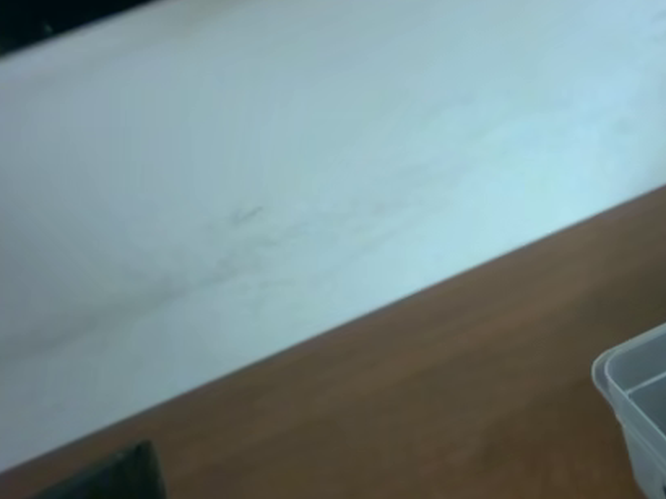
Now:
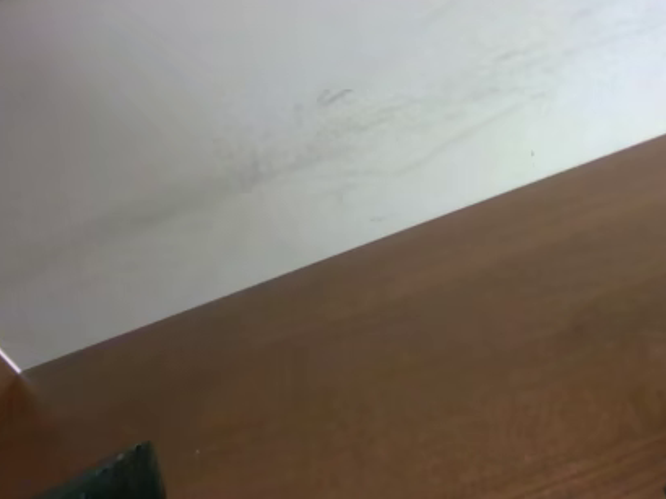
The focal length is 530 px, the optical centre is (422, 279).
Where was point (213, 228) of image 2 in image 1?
[126, 345]
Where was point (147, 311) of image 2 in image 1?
[53, 434]
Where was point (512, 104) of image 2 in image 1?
[419, 213]
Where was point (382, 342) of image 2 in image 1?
[308, 467]
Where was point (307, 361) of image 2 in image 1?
[233, 491]
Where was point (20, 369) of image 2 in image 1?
out of view
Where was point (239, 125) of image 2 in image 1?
[150, 246]
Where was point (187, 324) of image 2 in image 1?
[100, 446]
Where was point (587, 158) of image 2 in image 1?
[491, 255]
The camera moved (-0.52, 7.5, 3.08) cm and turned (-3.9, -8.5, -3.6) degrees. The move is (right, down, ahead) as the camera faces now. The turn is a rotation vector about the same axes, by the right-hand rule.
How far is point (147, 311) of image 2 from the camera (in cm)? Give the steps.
In image 1: (53, 434)
Lens distortion: small
Without the rotation = (53, 434) rotated by (3.9, 8.5, 3.6) degrees = (157, 366)
Parallax in y = 366 − 311 = 55 px
Pixels from centre = 366 − 279 = 87 px
Depth = (focal length × move down − pixels from centre × move ahead) ÷ parallax = (530 × 7.5 − 87 × 3.08) ÷ 55 = (3975 − 267.96) ÷ 55 = 3707.04 ÷ 55 = 67.4 cm
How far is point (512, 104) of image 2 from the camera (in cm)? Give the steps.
In image 1: (419, 213)
Lens distortion: small
Without the rotation = (419, 213) rotated by (3.9, 8.5, 3.6) degrees = (504, 177)
Parallax in y = 177 − 104 = 73 px
Pixels from centre = 177 − 279 = -102 px
Depth = (focal length × move down − pixels from centre × move ahead) ÷ parallax = (530 × 7.5 − (-102) × 3.08) ÷ 73 = (3975 − (-314.16)) ÷ 73 = 4289.16 ÷ 73 = 58.8 cm
